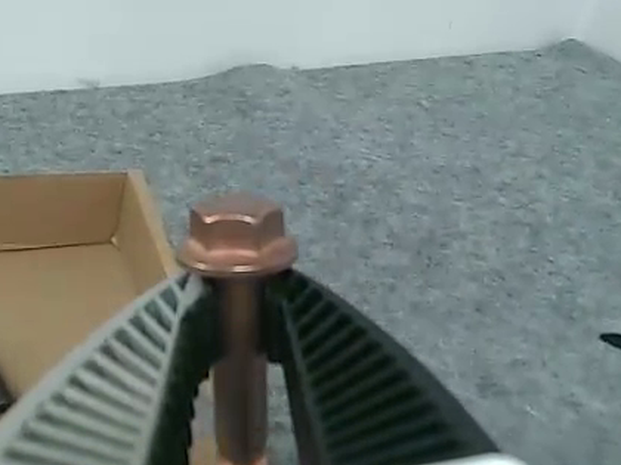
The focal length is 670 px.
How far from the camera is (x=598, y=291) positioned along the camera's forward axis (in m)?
0.418

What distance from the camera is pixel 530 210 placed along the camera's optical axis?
47.4cm

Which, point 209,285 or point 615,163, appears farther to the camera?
point 615,163

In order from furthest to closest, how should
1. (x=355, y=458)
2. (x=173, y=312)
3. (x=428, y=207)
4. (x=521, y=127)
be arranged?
(x=521, y=127)
(x=428, y=207)
(x=173, y=312)
(x=355, y=458)

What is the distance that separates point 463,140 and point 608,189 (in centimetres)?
11.4

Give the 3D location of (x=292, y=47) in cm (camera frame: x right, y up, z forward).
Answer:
(-1.6, 16.0, 56.9)

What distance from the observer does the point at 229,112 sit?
507 mm

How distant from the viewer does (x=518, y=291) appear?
404 mm

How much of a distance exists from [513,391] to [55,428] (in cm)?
29.5

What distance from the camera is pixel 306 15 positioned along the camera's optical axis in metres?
0.557

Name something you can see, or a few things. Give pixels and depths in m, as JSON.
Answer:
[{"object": "held bolt", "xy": [240, 239], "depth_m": 0.112}]

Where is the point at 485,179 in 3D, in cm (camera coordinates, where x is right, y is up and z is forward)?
(13.0, 3.9, 49.5)

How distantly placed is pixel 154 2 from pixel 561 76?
1.350ft

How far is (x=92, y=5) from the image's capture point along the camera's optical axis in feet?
1.515

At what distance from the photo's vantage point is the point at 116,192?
0.353 m

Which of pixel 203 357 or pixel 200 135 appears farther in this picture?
pixel 200 135

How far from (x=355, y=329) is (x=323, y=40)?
51.3 cm

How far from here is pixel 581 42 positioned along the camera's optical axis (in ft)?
2.431
